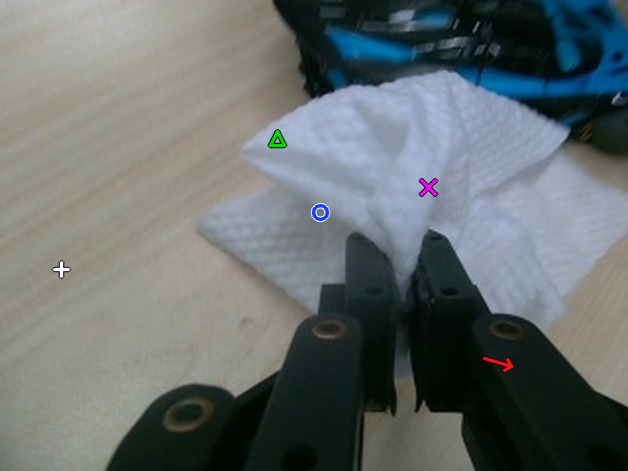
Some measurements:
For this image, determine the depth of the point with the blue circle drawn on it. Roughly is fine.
Around 10 cm

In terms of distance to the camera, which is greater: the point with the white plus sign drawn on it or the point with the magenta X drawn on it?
The point with the white plus sign drawn on it

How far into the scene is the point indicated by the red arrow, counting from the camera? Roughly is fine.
Around 6 cm

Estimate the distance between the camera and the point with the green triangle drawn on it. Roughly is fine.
Around 10 cm

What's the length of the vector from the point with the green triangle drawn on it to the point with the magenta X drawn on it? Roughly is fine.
Around 4 cm

